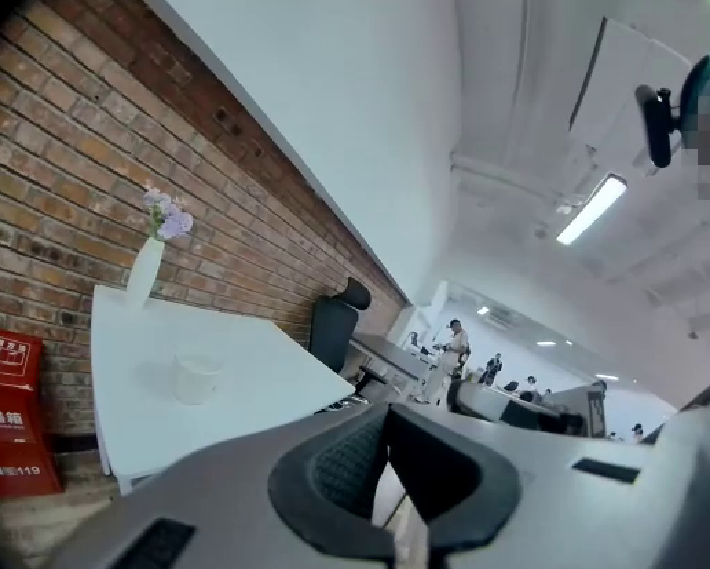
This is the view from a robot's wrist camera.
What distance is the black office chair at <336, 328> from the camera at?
1.46 metres
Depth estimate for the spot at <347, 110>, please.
0.75 metres
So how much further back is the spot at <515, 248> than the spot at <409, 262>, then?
0.71 metres
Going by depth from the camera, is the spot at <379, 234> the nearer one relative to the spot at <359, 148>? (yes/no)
No
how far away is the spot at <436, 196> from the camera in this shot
2.01 metres
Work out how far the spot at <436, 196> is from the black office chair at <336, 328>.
1.69 metres
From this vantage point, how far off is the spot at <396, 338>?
3.30 metres
